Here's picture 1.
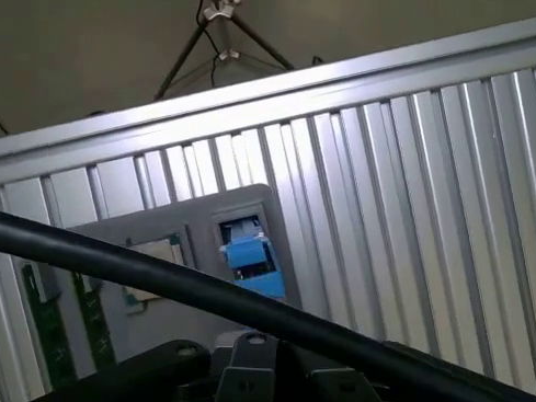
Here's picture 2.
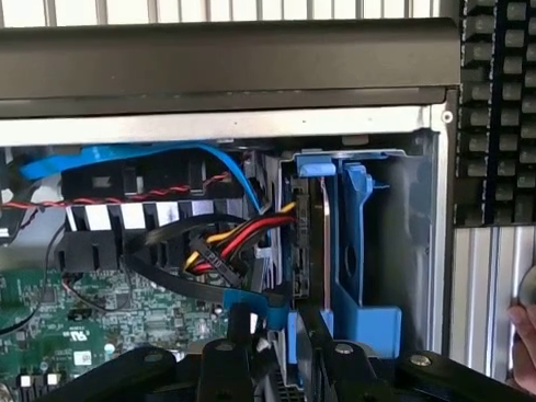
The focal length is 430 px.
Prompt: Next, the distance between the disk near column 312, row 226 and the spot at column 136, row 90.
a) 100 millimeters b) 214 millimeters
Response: a

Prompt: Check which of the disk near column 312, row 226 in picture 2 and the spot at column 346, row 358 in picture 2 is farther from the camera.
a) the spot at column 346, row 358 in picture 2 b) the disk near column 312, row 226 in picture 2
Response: b

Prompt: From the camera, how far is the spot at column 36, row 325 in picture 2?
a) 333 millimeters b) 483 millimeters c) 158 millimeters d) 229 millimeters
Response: a

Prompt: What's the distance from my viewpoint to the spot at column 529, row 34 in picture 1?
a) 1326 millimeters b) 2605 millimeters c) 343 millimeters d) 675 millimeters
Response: c

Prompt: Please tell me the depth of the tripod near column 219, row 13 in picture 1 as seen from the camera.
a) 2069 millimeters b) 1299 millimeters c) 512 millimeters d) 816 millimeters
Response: d

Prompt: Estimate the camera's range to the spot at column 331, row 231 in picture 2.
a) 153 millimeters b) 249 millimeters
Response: b

